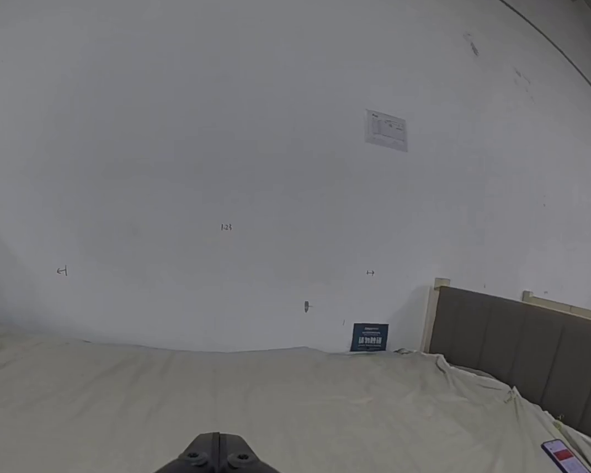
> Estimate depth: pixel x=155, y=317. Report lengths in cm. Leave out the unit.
105.1
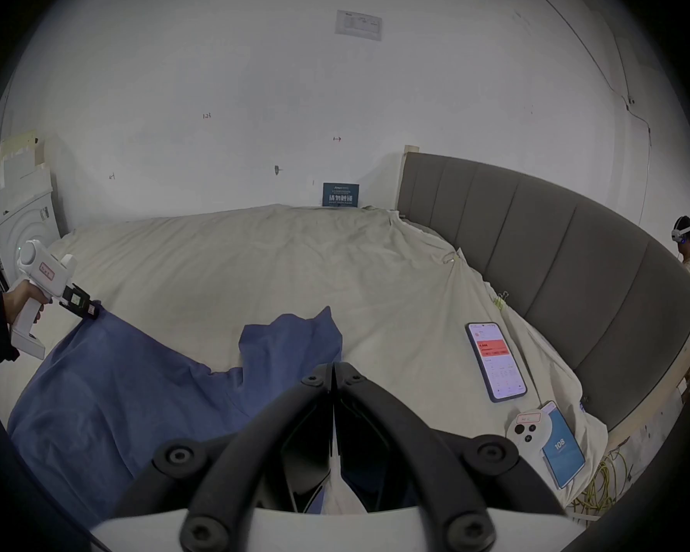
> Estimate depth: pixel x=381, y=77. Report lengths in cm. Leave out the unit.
73.6
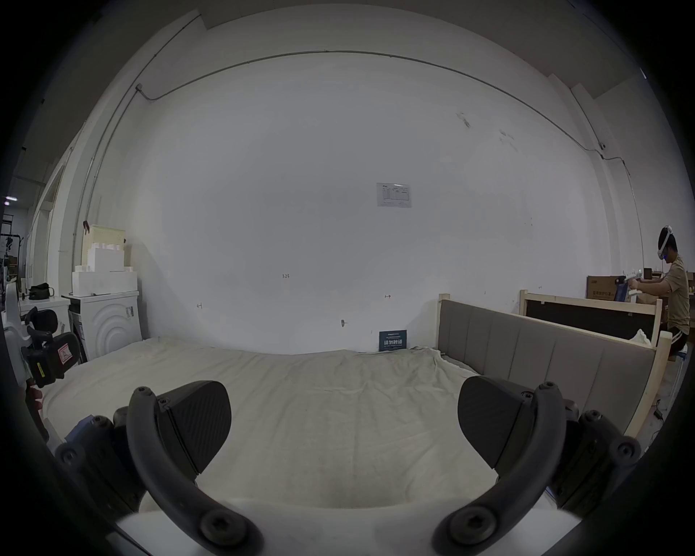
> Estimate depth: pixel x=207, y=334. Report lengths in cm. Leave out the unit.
115.3
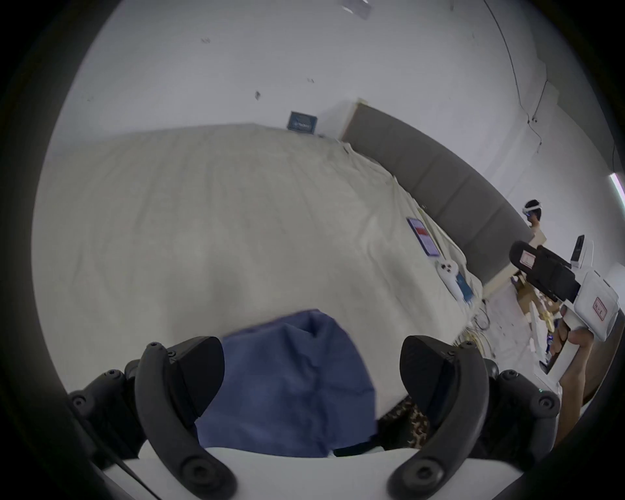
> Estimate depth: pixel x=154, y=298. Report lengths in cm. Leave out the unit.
19.5
